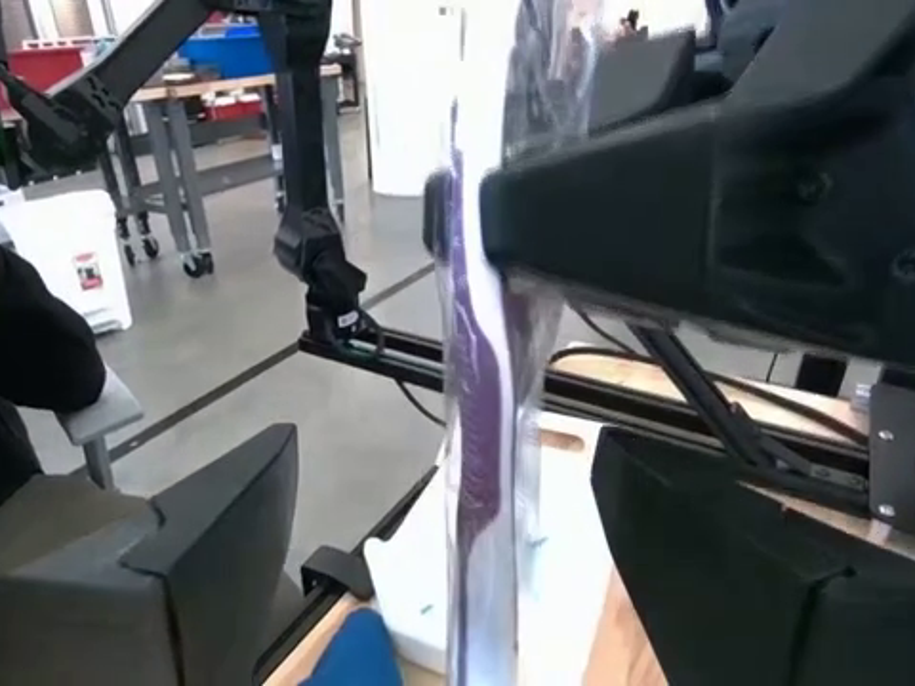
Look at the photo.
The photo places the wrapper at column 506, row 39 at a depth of 0.084 meters.
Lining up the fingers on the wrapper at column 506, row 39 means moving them 0.005 meters right and 0.065 meters up.
